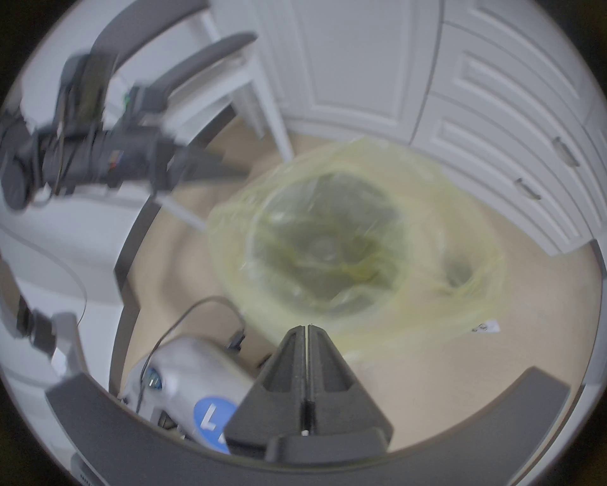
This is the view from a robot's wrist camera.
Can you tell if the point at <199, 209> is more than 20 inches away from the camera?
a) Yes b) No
a
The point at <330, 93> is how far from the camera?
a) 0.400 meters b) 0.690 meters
a
